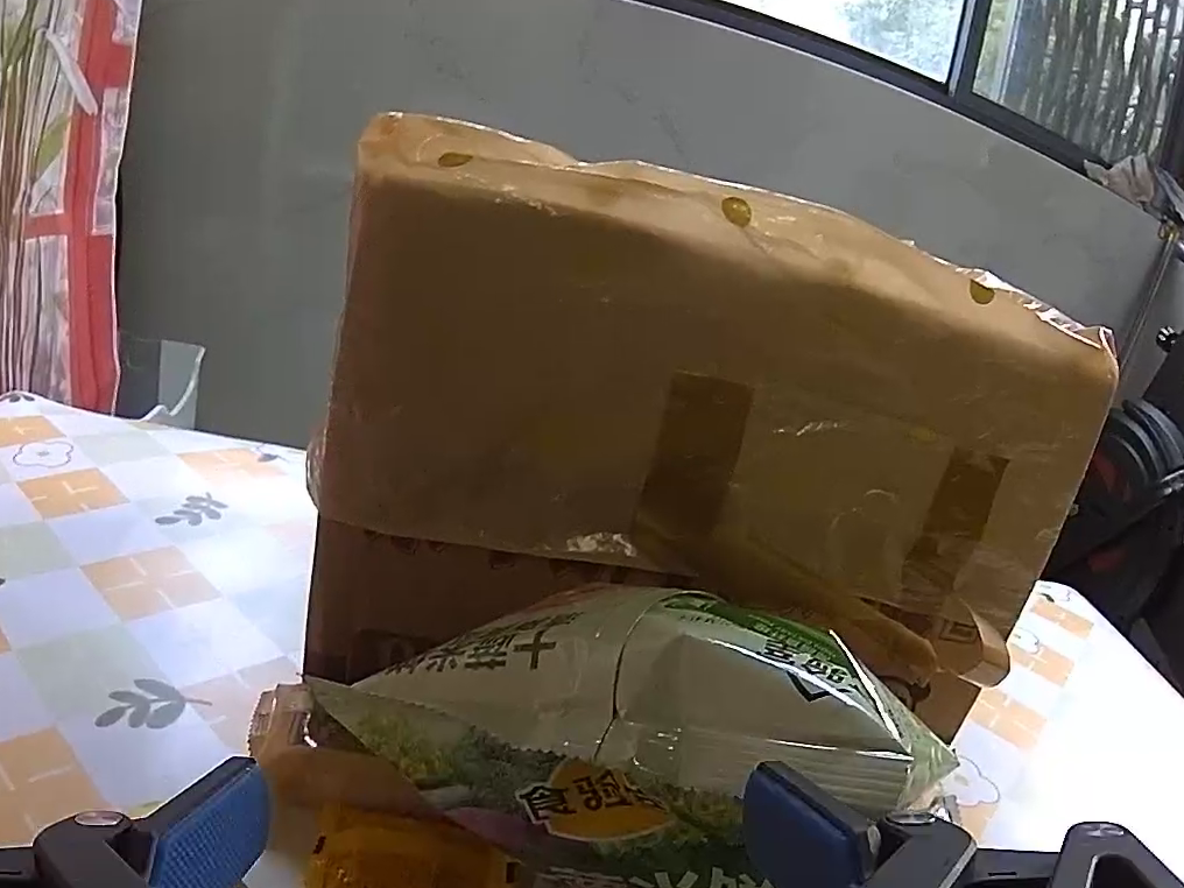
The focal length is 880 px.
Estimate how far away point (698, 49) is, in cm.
131.6
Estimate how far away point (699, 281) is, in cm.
25.6
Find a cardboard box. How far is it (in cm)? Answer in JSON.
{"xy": [622, 368], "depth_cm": 27.1}
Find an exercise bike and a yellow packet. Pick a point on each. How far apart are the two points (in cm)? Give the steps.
Exercise bike: pixel (1147, 548), depth ≈ 136.4 cm
Yellow packet: pixel (376, 864), depth ≈ 27.8 cm
Offset in the image plane ≈ 129.9 cm
Depth offset = 136.4 - 27.8 = 108.6 cm
Total distance = √(offset in the image plane² + depth offset²) = √(129.9² + 108.6²) = 169.3 cm
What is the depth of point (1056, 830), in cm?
36.4
